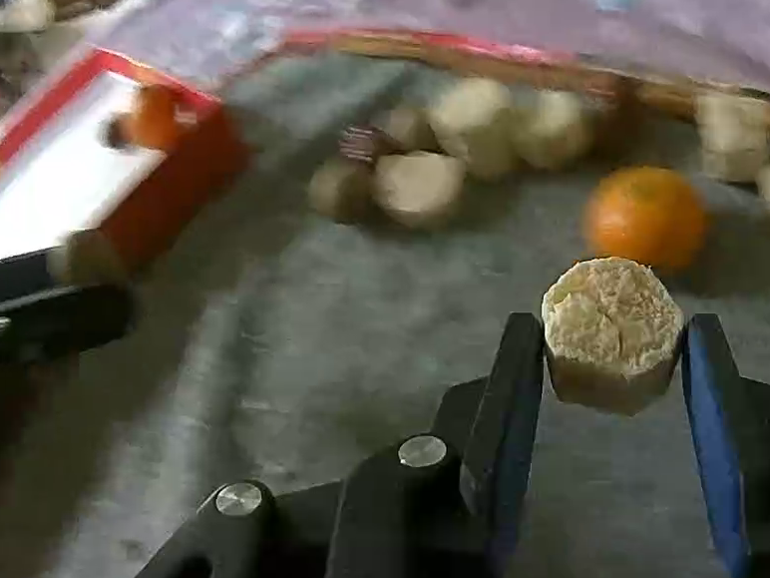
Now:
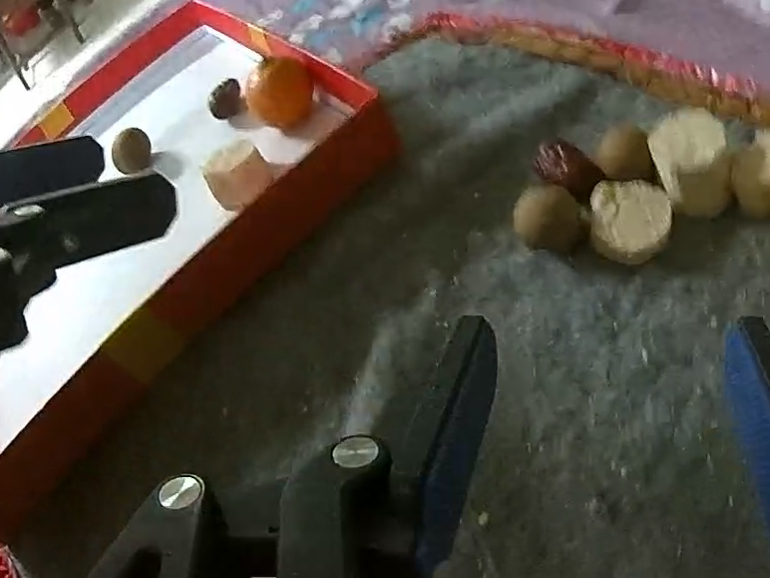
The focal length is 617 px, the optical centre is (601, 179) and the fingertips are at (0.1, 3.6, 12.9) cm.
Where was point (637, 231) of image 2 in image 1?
[417, 196]
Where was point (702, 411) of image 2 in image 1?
[473, 361]
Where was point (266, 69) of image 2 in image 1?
[144, 98]
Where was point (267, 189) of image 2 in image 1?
[125, 200]
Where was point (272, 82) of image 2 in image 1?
[148, 109]
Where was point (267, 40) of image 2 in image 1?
[150, 74]
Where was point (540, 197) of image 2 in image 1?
[337, 176]
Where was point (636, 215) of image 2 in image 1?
[418, 180]
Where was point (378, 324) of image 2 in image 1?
[206, 307]
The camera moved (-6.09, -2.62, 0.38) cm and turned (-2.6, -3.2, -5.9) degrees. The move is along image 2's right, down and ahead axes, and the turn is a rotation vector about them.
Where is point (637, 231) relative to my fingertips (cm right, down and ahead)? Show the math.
Same point in image 1: (417, 196)
Lens distortion: small
Without the rotation = (417, 196) rotated by (2.6, 3.2, 5.9) degrees = (454, 151)
Shift in x = 454 - 637 = -183 px
Pixels from centre = 454 - 601 = -147 px
Depth = (focal length × move right - pixels from centre × move ahead) / shift = (617 × (-6.09) - (-147) × 0.38) / (-183) = (-3757.53 - (-55.86)) / (-183) = -3701.67 / (-183) = 20.2 cm
Right of the camera = (x - centre x) × depth / focal length = (637 - 601) × 20.2 / 617 = 1.2 cm
Down from the camera = (y - centre y) × depth / focal length = (231 - 179) × 20.2 / 617 = 1.7 cm
From the fingertips = (right, down, depth) - fingertips = (1.2, 1.7, 20.2) - (0.1, 3.6, 12.9) = (1.1, -1.9, 7.3) cm
Is that point where the fingertips would close? no
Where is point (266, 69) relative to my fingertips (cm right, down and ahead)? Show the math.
Same point in image 1: (144, 98)
Lens distortion: too large to triangulate
Estimated depth ≈ 24.9 cm
Right of the camera ≈ -15.3 cm
Down from the camera ≈ -5.0 cm
From the fingertips = (right, down, depth) - fingertips = (-15.3, -5.0, 24.9) - (0.1, 3.6, 12.9) = (-15.4, -8.6, 12.0) cm
Is that point where the fingertips would close? no
